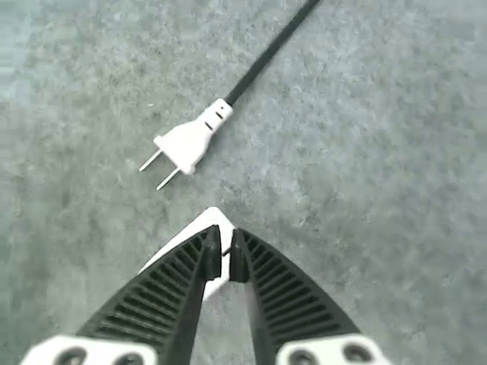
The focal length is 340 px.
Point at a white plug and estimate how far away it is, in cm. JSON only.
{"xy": [185, 144], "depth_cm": 17.4}
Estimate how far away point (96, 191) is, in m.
0.177
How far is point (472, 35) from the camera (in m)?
0.193
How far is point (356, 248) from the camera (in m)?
0.180
